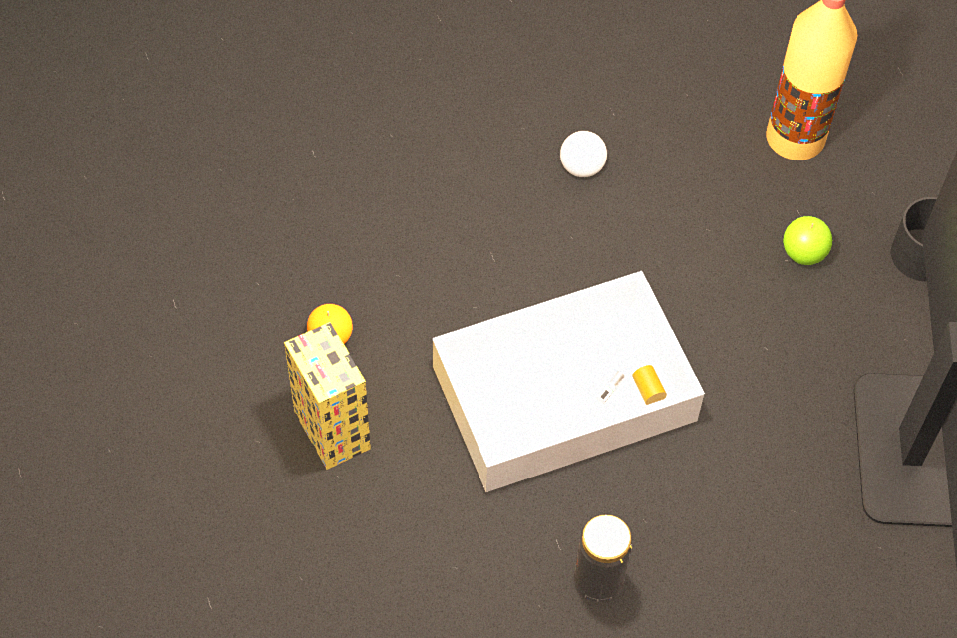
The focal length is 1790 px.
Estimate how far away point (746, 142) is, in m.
2.609
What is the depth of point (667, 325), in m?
2.357
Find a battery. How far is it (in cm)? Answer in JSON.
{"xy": [610, 387], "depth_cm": 237.3}
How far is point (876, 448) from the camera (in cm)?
234.1
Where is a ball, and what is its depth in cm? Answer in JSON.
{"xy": [583, 154], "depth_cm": 251.8}
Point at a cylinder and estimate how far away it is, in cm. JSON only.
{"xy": [649, 384], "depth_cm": 235.7}
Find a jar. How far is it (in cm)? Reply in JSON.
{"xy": [602, 558], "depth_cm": 212.1}
